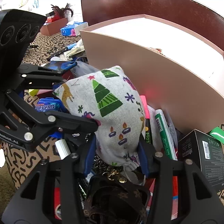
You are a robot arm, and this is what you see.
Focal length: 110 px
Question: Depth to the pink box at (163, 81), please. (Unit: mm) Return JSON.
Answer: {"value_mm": 122}

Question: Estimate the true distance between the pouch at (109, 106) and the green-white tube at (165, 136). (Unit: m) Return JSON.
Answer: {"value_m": 0.095}

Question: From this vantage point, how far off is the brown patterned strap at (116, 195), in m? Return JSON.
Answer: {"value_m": 0.079}

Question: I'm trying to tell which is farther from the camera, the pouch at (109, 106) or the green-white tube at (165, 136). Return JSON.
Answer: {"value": "green-white tube"}

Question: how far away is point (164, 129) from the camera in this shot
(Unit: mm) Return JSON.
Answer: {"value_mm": 140}

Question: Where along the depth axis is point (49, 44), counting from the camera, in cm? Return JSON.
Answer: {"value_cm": 41.2}

